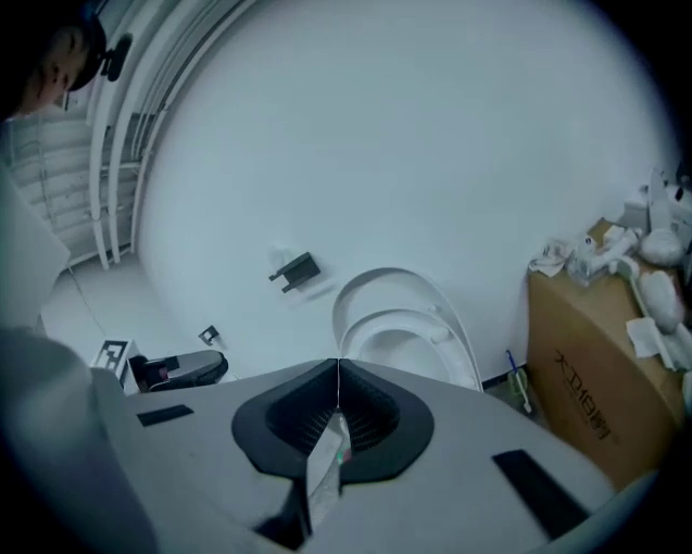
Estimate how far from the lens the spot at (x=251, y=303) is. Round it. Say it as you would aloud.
eighty centimetres
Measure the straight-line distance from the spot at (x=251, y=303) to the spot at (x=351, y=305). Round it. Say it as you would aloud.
sixty-two centimetres
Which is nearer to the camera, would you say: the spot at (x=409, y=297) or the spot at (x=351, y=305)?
the spot at (x=409, y=297)
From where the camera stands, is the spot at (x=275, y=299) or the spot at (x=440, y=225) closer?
the spot at (x=440, y=225)
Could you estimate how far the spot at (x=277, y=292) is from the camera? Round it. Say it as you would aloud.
seventy-two centimetres
